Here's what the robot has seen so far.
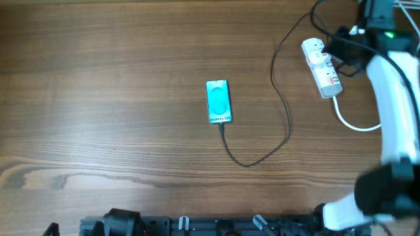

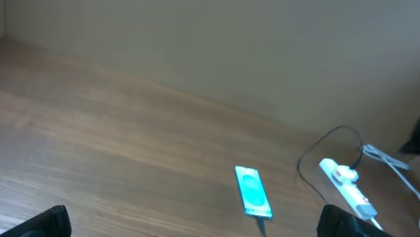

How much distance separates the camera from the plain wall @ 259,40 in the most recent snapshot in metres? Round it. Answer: 0.81 meters.
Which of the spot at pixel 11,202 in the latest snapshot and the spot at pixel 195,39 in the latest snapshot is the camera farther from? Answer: The spot at pixel 195,39 in the latest snapshot.
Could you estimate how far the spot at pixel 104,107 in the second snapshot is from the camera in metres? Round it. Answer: 0.67 meters.
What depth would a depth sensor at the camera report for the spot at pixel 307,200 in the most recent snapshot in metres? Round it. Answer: 0.68 meters.
